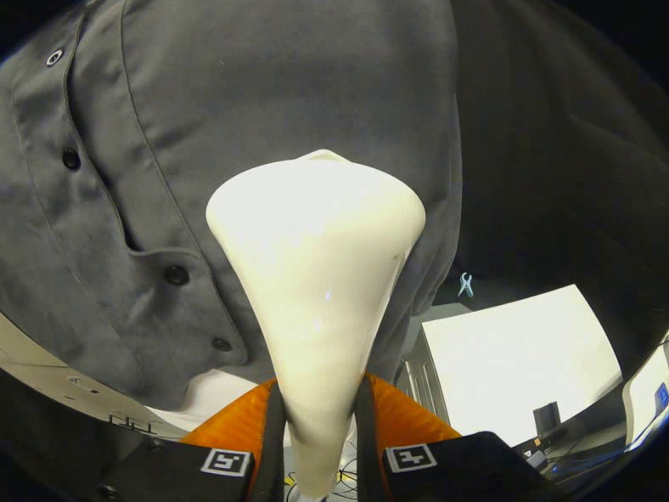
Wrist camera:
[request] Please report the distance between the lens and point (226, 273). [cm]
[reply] It's about 16.3 cm away.
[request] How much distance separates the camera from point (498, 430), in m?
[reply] 0.402 m.
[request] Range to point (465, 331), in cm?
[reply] Somewhere near 58.7 cm.
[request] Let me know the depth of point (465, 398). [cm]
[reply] Maybe 47.4 cm.
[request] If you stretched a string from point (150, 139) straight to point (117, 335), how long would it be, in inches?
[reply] The distance is about 8.2 in.
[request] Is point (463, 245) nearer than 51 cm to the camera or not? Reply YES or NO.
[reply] NO
